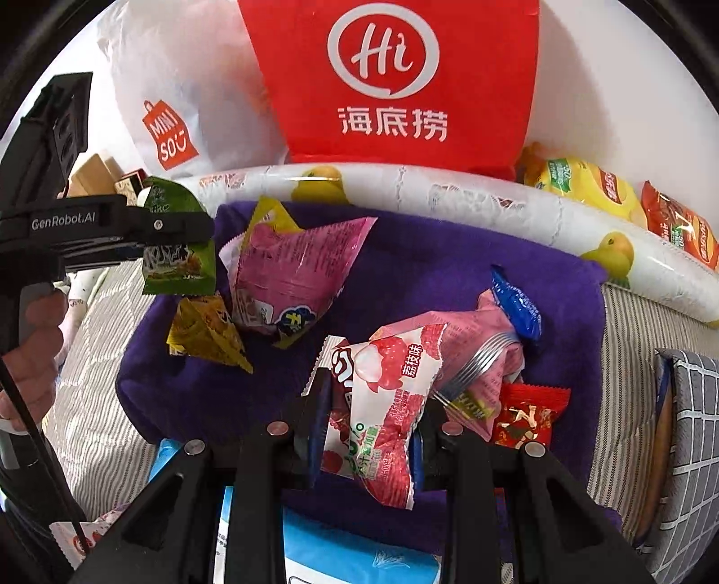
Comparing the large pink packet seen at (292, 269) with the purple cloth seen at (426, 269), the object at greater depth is the purple cloth.
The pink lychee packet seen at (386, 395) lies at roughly 92 mm from the camera.
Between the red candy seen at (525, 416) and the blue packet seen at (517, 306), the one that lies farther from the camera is the blue packet.
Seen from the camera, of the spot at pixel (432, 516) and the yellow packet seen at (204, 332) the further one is the yellow packet seen at (204, 332).
